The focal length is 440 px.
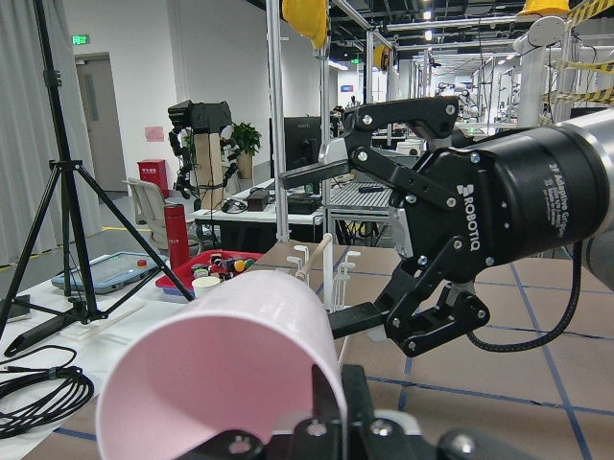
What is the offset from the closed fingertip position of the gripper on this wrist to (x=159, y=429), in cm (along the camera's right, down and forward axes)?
(-6.7, 1.5, 0.1)

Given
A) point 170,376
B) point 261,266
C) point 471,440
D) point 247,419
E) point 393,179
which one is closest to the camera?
point 471,440

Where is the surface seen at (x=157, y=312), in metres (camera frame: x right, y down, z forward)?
(-0.402, 0.215, 1.181)

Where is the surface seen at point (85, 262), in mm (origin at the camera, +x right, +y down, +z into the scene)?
(-523, 71, 1042)

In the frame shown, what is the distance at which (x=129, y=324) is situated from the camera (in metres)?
1.124

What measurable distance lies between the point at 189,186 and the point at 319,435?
2228 millimetres

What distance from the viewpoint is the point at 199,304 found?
155 mm

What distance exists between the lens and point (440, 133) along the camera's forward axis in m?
0.249

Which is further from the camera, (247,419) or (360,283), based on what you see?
(360,283)

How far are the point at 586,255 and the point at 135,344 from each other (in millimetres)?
339

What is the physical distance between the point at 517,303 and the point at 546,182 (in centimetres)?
86.5

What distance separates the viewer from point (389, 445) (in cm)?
10.7

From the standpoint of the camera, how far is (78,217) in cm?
102.0

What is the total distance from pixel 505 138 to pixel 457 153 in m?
0.040

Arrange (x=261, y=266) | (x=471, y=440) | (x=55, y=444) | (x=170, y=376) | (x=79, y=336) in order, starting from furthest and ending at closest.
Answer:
(x=261, y=266) > (x=79, y=336) > (x=55, y=444) > (x=170, y=376) > (x=471, y=440)

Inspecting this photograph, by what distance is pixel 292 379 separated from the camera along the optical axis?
0.674 feet

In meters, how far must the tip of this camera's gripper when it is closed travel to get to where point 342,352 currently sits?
0.676

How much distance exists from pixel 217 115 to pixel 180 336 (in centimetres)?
221.6

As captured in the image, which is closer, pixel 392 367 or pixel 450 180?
pixel 450 180

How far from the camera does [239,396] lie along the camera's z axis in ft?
0.657

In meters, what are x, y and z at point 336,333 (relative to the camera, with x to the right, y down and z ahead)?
(0.016, 0.060, 0.263)

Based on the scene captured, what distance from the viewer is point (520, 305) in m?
1.001

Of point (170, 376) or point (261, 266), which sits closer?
point (170, 376)

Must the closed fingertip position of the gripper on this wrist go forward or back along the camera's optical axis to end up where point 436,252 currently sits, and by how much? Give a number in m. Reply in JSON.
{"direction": "forward", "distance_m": 0.100}

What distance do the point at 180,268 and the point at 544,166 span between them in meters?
1.276

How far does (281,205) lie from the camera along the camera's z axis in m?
1.443

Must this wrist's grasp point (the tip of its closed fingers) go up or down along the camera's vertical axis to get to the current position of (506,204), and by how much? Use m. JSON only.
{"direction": "up", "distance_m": 0.072}
